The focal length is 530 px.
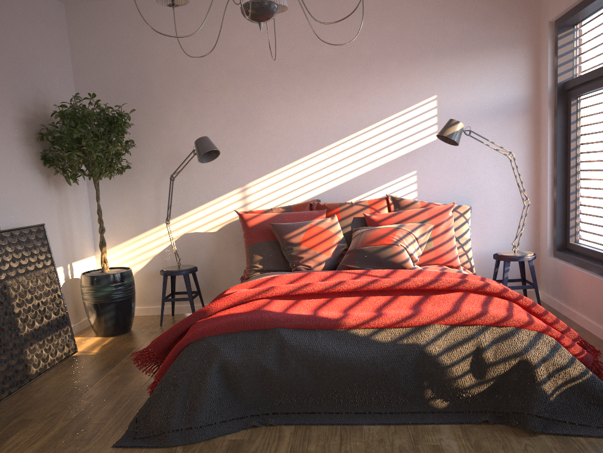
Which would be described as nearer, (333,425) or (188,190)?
(333,425)

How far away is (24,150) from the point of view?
162 inches

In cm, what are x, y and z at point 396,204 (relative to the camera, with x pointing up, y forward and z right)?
(19, 457, 82)

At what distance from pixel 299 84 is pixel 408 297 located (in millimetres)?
2586

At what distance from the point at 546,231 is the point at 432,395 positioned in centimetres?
259

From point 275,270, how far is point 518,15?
9.80 feet

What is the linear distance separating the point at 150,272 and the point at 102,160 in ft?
4.28

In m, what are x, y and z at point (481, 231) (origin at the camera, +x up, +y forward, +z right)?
(-0.05, 4.79, 1.63)

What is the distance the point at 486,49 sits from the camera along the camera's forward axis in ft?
15.2

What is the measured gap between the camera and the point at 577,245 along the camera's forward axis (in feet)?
14.0

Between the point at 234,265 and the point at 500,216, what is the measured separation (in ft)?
8.14

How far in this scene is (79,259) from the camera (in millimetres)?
4793

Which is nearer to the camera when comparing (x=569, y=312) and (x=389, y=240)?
(x=389, y=240)

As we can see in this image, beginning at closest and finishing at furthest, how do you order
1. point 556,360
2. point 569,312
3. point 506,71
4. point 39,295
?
point 556,360, point 39,295, point 569,312, point 506,71

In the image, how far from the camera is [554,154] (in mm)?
4484

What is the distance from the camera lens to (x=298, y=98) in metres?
4.81

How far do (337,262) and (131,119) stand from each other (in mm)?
2416

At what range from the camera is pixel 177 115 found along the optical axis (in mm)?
4914

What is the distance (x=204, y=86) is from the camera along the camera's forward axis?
16.0 ft

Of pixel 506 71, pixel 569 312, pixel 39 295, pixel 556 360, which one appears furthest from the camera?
pixel 506 71

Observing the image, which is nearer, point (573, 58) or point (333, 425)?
point (333, 425)

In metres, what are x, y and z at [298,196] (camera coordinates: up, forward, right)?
(0.27, 4.89, -0.03)

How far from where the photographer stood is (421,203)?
14.9 feet
